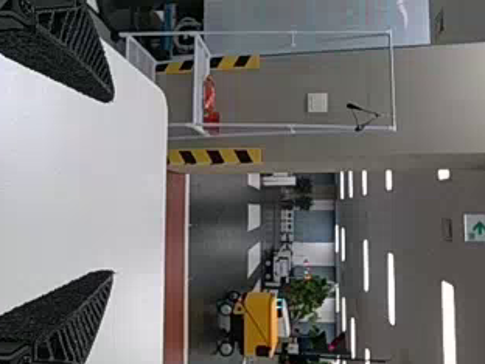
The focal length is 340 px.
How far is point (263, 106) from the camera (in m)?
2.205
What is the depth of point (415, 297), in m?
4.891
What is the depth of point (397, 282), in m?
5.832
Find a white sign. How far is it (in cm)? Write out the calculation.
Position in the image: (479, 221)
Endpoints: (479, 215), (479, 241)
Span in the image = 241 - 215 = 26 px
True span ≈ 22.0 cm
Depth = focal length * true span / span in the image = 340 * 22.0 / 26 = 287.7 cm
